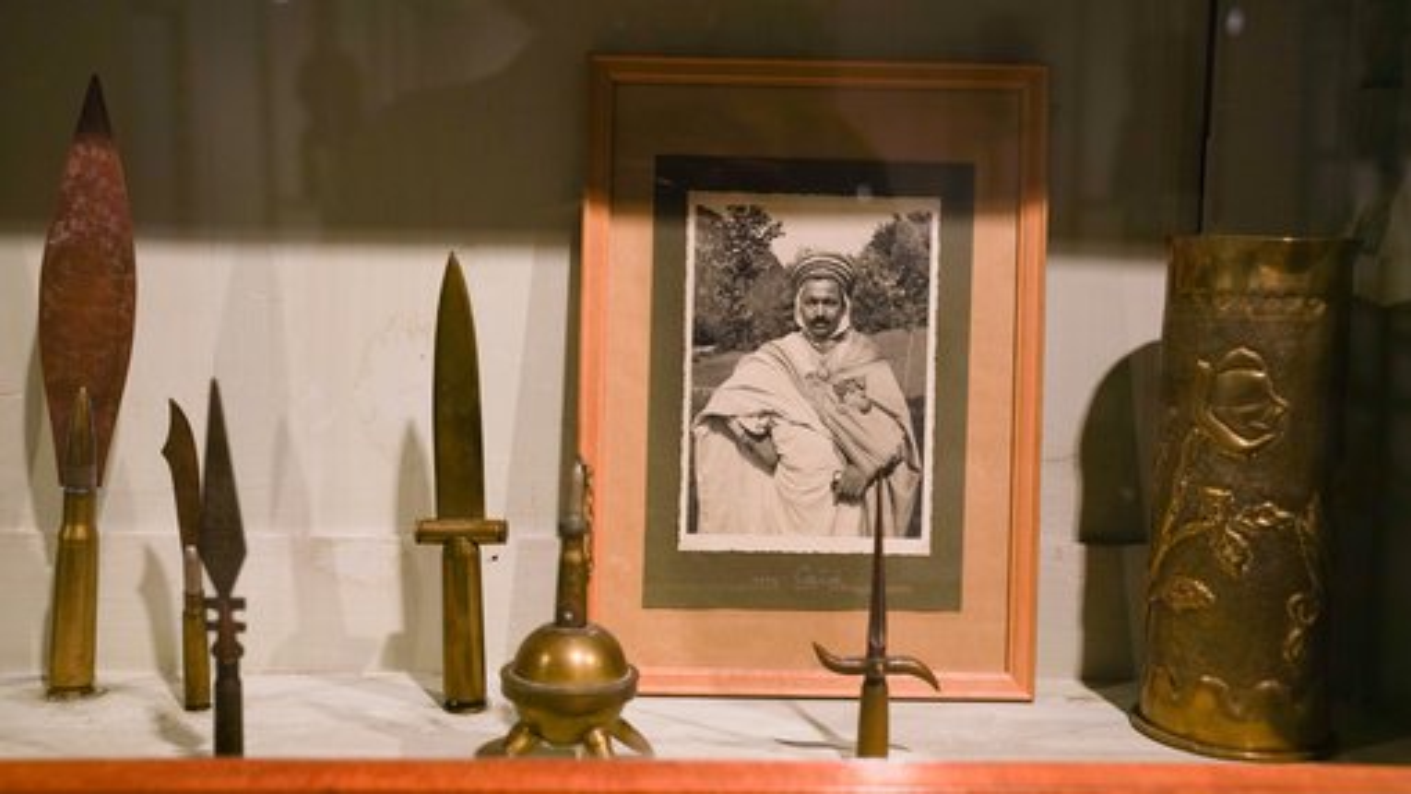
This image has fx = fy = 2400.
- With the gripper opened to 83 mm, will the black and white photograph at (809, 372) fit between the fingers? Format: JSON
- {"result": false}
- The framed photograph at (812, 366): how wide (mm)? No need to be exact. Format: JSON
- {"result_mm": 224}
- Is the brass vase at (1243, 496)'s width under 30 mm? Format: JSON
- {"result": false}
